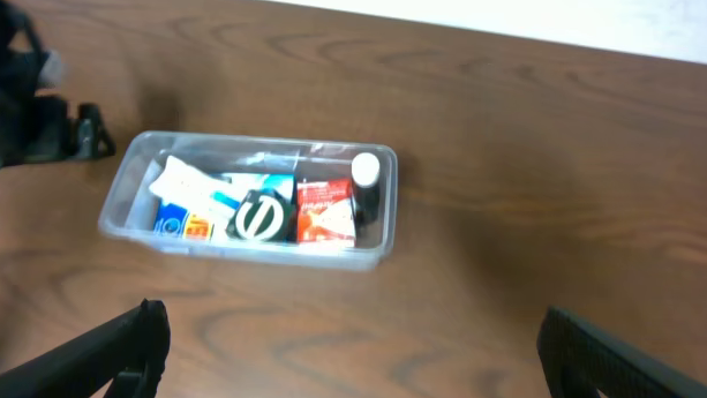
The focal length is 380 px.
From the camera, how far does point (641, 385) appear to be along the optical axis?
0.064 metres

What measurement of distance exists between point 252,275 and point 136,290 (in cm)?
14.6

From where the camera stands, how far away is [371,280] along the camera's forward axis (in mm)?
462

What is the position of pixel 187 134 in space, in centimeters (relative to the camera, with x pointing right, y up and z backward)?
(-20.1, 7.8, -45.1)

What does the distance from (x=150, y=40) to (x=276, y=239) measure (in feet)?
1.596

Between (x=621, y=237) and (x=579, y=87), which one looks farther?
(x=579, y=87)

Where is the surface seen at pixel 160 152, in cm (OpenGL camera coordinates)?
(-24.2, 5.8, -46.7)

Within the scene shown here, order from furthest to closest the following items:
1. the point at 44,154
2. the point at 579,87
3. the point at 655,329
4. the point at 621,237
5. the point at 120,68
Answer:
the point at 120,68
the point at 579,87
the point at 621,237
the point at 655,329
the point at 44,154

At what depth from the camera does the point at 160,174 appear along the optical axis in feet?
1.567

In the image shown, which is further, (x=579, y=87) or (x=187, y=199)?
(x=579, y=87)

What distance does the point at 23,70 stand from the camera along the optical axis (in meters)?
0.383

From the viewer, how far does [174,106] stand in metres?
0.594

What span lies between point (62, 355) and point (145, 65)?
2.298 ft

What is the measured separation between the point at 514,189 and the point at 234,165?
14.90 inches

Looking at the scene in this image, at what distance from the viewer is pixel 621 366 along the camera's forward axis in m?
0.068

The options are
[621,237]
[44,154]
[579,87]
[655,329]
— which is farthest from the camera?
[579,87]

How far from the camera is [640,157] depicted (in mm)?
522

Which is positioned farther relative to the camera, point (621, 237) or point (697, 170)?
point (697, 170)

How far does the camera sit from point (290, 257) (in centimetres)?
46.7

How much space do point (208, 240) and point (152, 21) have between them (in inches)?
19.58

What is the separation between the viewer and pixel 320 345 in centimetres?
43.1

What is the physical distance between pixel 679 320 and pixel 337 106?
0.514 meters

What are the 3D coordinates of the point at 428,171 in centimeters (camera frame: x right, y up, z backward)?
(10.5, 3.9, -52.6)
